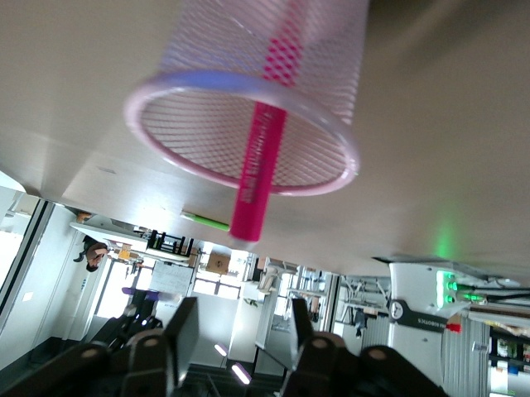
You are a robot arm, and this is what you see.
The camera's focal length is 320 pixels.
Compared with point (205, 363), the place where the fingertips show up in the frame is higher.
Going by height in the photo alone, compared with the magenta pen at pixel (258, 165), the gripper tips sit lower.
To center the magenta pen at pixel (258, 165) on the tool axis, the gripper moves 7 millimeters right and 77 millimeters up.
